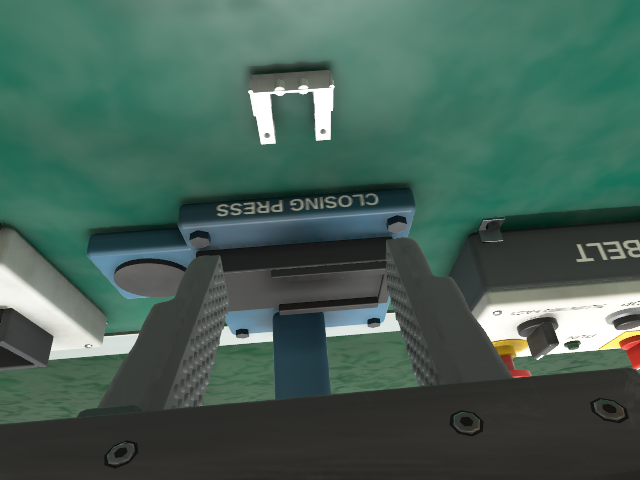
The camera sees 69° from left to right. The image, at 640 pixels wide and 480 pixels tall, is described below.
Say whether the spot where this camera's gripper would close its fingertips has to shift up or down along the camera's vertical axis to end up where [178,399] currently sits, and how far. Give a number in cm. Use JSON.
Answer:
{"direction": "down", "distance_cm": 2.4}

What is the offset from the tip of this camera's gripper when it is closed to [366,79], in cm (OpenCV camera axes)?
(2.7, -8.6, 5.4)

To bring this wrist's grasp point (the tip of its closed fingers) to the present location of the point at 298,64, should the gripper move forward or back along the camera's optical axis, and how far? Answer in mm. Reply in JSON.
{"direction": "forward", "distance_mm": 44}

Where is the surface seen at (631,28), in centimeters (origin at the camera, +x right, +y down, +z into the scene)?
(13.7, -9.3, 20.5)

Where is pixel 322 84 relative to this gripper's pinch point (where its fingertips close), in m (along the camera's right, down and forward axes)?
(0.006, -0.080, 0.042)

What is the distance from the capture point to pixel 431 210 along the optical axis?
1.035 feet

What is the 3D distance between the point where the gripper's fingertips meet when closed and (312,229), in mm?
128

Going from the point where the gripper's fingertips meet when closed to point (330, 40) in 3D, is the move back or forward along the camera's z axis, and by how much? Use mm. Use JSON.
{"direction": "forward", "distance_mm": 35}

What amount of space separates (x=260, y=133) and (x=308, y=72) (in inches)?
1.45

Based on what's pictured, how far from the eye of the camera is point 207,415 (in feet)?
0.241

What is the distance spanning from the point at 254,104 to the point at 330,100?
34 mm

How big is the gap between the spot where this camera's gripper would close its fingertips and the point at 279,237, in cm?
13.4

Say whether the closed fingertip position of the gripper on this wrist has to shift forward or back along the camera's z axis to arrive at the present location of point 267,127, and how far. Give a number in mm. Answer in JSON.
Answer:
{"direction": "forward", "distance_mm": 59}

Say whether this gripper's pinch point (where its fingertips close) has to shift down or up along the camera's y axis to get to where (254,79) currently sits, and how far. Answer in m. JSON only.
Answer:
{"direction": "up", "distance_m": 0.083}

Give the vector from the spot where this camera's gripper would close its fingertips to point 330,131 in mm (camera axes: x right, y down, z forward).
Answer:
(10, -64, 65)

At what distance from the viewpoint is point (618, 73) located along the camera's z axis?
22.6cm

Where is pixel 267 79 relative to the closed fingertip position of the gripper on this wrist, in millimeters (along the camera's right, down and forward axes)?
(-18, -83, 44)

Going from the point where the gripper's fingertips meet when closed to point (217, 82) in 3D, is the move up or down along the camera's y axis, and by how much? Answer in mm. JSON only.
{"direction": "up", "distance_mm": 83}

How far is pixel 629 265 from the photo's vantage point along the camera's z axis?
32.5 centimetres

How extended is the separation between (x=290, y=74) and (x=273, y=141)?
0.035m
